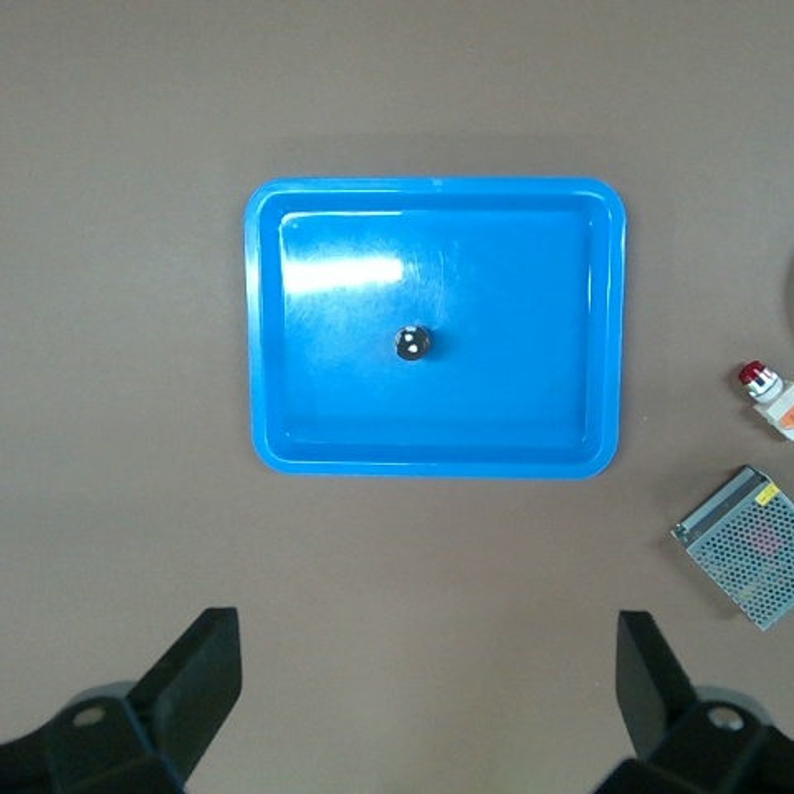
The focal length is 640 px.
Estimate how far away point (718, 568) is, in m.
0.583
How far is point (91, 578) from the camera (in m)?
0.637
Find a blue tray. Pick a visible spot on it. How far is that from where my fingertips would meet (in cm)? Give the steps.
Where the fingertips would meet: pixel (428, 646), depth ≈ 16.4 cm
Blue tray: pixel (505, 268), depth ≈ 58.7 cm
Forward = object depth - fingertip depth = 58.7 - 16.4 = 42.3 cm
Right of the fingertips ≈ 4.4 cm
Down from the fingertips ≈ -18.6 cm
Total distance = √(forward² + right² + down²) = √(42.3² + 4.4² + (-18.6)²) = 46.4 cm
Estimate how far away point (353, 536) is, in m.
0.625
